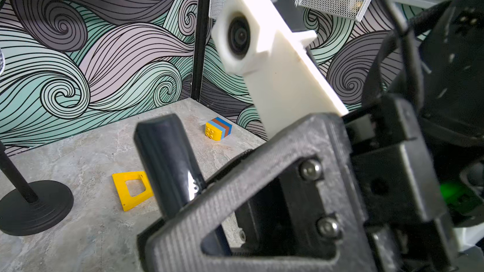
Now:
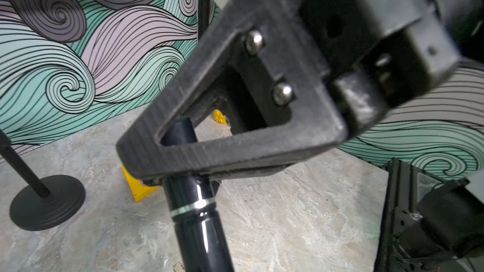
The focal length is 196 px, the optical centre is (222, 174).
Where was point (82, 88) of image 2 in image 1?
[77, 95]
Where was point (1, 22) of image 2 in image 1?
[3, 29]
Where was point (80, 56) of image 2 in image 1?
[78, 65]
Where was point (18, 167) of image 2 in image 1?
[8, 172]
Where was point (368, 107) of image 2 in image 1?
moved
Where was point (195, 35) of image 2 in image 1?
[192, 53]
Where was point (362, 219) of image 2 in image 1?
hidden
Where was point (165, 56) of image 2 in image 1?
[162, 70]
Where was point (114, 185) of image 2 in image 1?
[103, 193]
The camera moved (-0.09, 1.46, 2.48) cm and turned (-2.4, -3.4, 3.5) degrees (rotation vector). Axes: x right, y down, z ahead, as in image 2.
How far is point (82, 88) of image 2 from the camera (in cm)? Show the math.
Match in image 1: (77, 95)
Lens distortion: small
Corrected for the turn = (77, 95) rotated by (2.4, 3.4, -3.5) degrees = (87, 97)
Disparity in y = 97 - 88 = 9 px, too small to triangulate
Depth by eye: about 52.1 cm
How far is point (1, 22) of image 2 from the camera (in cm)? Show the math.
Match in image 1: (3, 29)
Lens distortion: small, but non-square pixels can throw off triangulation
Depth by eye: about 36.5 cm
